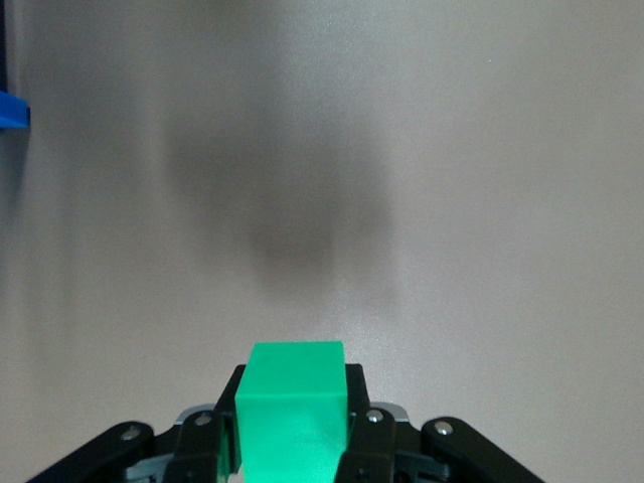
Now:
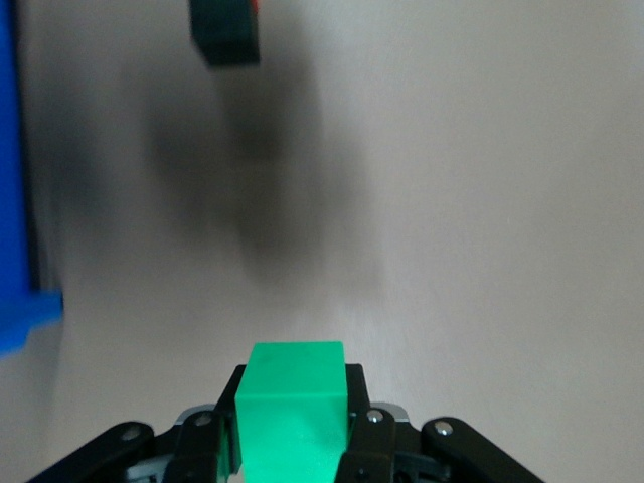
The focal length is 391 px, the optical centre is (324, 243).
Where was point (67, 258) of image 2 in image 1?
[36, 68]
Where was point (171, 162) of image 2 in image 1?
out of view
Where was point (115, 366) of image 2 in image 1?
[77, 183]
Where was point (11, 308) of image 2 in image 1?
out of view
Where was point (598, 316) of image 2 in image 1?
[578, 162]
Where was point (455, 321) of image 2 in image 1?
[428, 157]
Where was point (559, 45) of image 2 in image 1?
out of view
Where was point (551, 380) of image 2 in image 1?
[525, 226]
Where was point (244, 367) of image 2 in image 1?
on the gripper
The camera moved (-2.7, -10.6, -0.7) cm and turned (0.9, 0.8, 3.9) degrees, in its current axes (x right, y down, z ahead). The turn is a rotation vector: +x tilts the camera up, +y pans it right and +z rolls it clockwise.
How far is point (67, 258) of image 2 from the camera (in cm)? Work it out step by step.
Match in image 1: (36, 68)
Lens distortion: small
Without the rotation = (36, 68) rotated by (-0.9, -0.8, -3.9) degrees = (18, 94)
Shift in y = 94 − 258 = -164 px
Pixels from centre = 94 − 243 = -149 px
Depth = (focal length × move down − pixels from centre × move ahead) ÷ shift = (391 × (-10.6) − (-149) × (-0.7)) ÷ (-164) = (-4144.6 − 104.3) ÷ (-164) = -4248.9 ÷ (-164) = 25.9 cm
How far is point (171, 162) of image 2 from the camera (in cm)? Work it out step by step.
Match in image 1: out of view, so can't triangulate
Depth by eye ≈ 25.6 cm
